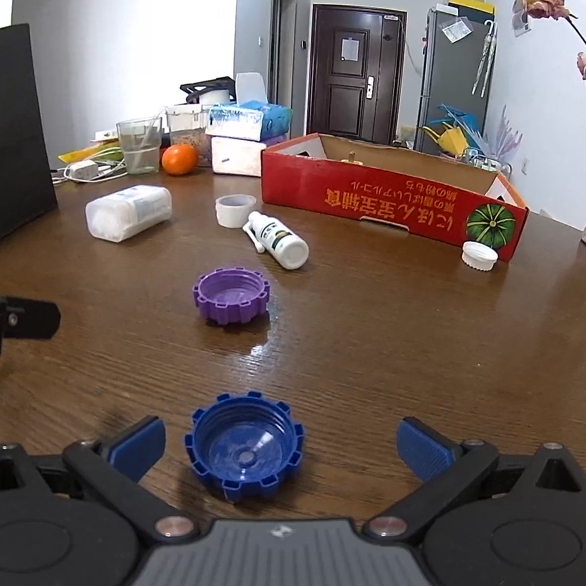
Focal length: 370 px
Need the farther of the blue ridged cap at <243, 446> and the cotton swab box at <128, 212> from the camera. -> The cotton swab box, by depth.
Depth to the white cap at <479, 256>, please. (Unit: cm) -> About 33.0 centimetres from the camera.
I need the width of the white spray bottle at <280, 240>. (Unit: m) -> It measures about 0.029 metres.
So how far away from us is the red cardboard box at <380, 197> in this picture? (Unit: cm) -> Roughly 38.3 centimetres from the viewpoint.
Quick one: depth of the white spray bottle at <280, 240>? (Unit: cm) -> Depth: 30.2 centimetres.
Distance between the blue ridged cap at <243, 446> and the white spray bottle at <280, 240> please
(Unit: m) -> The distance is about 0.192 metres.
